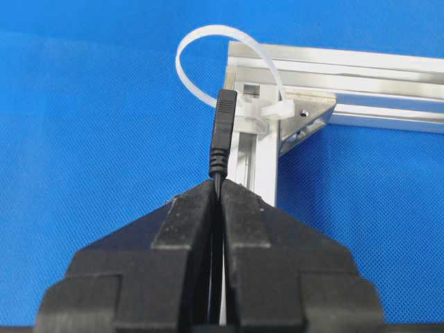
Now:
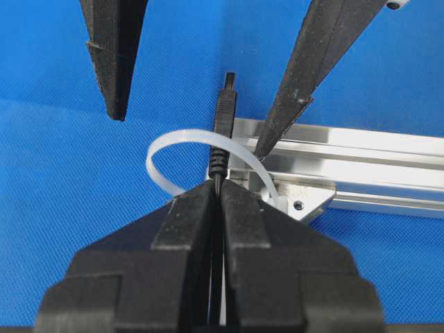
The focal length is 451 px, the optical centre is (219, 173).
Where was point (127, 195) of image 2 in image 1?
[152, 115]
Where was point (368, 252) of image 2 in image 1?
[364, 160]
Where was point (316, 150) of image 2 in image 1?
[319, 68]
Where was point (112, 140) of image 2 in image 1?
[137, 69]
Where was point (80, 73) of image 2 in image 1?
[107, 13]
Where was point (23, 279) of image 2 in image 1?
[65, 182]
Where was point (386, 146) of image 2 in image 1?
[381, 64]
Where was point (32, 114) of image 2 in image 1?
[67, 48]
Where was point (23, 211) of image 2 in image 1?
[62, 128]
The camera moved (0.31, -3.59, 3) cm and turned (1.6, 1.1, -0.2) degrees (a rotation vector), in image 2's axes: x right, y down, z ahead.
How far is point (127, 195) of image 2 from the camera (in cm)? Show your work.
Match in image 1: (152, 115)
Lens distortion: small
With the camera's turn undone = (152, 115) rotated by (-1.6, -1.1, 0.2) degrees = (144, 127)
Shift in y = 127 - 195 = -68 px
Pixels from centre = 127 - 173 = -46 px
Depth = (focal length · move down - pixels from centre · move ahead) / shift = (451 · (-3.59) - (-46) · 3) / (-68) = (-1619.09 - (-138)) / (-68) = -1481.09 / (-68) = 21.8 cm
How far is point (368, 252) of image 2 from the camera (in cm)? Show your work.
Match in image 1: (364, 160)
Lens distortion: small
With the camera's turn undone = (364, 160) rotated by (-1.6, -1.1, 0.2) degrees = (354, 173)
Shift in y = 173 - 252 = -79 px
Pixels from centre = 173 - 173 = 0 px
Depth = (focal length · move down - pixels from centre · move ahead) / shift = (451 · (-3.59) - 0 · 3) / (-79) = (-1619.09 - 0) / (-79) = -1619.09 / (-79) = 20.5 cm
